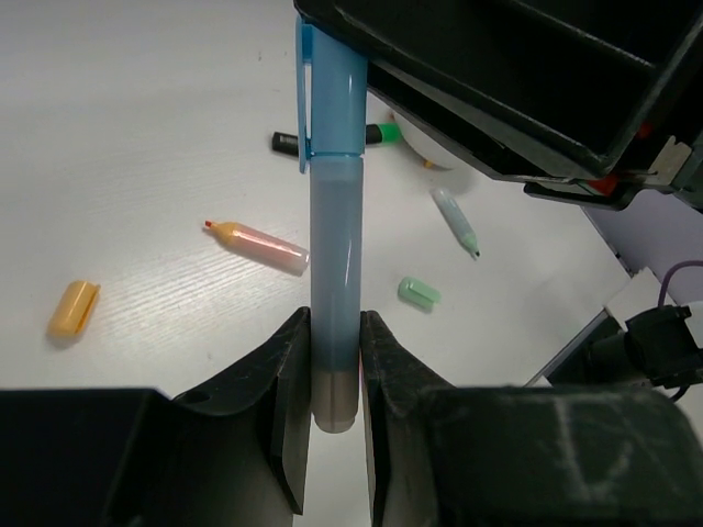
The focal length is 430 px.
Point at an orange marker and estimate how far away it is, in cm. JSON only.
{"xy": [245, 240], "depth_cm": 40.4}
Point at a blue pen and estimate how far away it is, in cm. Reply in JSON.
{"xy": [333, 147], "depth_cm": 10.9}
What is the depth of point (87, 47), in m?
0.424
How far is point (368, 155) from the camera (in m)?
0.547
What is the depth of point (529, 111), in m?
0.094
